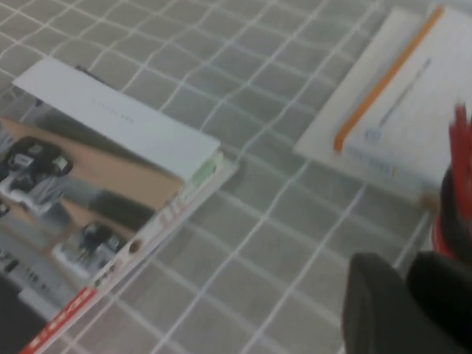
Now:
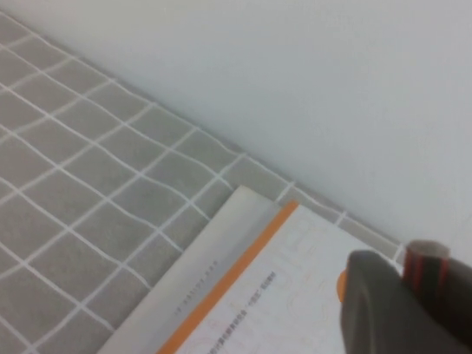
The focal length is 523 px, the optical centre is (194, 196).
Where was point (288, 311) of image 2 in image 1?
[445, 79]
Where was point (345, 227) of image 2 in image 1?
out of view
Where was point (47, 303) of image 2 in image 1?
[269, 103]
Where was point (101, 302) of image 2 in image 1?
[304, 98]
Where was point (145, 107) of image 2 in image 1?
out of view
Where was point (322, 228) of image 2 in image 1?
[466, 23]
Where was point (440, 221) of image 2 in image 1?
out of view
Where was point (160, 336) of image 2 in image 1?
[351, 110]
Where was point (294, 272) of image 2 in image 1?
[447, 55]
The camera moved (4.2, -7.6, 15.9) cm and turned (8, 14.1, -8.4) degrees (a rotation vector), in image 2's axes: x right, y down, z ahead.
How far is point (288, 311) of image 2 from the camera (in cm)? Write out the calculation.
Match in image 1: (445, 79)
Lens distortion: small
Without the rotation = (445, 79) rotated by (-8, -14.1, 8.4) degrees = (306, 185)
Disparity in y = 185 - 311 = -126 px
Pixels from centre = 185 - 196 = -11 px
Depth = (focal length * move down - pixels from centre * move ahead) / disparity = (523 * (-7.6) - (-11) * 15.9) / (-126) = (-3974.8 - (-174.9)) / (-126) = -3799.9 / (-126) = 30.2 cm
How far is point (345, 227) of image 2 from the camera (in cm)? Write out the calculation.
Match in image 1: out of view, so can't triangulate
Depth by eye ≈ 38.7 cm
